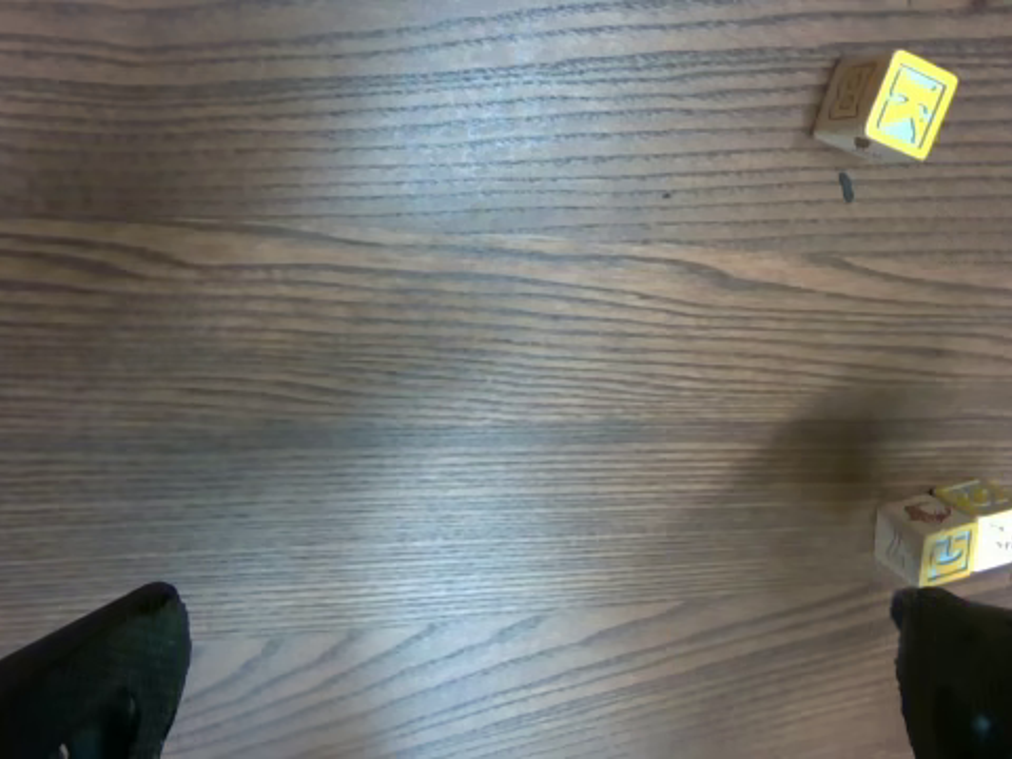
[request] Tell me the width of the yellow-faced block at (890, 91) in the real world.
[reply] 4.1 cm
